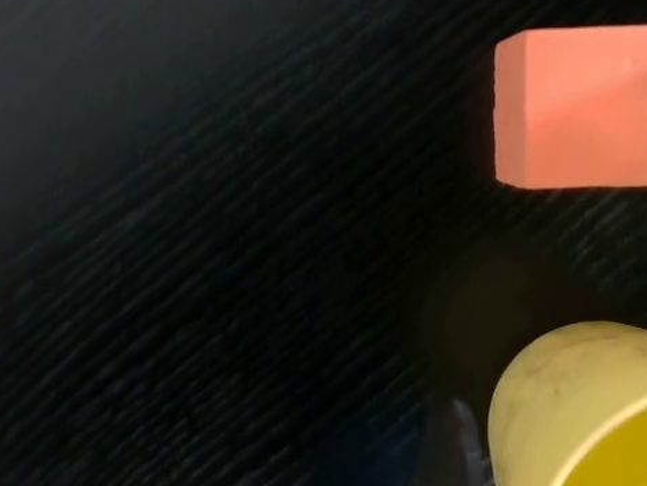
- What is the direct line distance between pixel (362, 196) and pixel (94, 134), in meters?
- 0.075 meters
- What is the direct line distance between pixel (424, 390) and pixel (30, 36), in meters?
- 0.145 meters
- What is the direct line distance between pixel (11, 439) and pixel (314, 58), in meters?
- 0.135 meters
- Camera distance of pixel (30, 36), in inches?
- 9.1 inches
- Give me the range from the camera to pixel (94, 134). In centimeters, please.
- 23.3 centimeters
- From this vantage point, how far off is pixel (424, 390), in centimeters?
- 23.3 centimeters
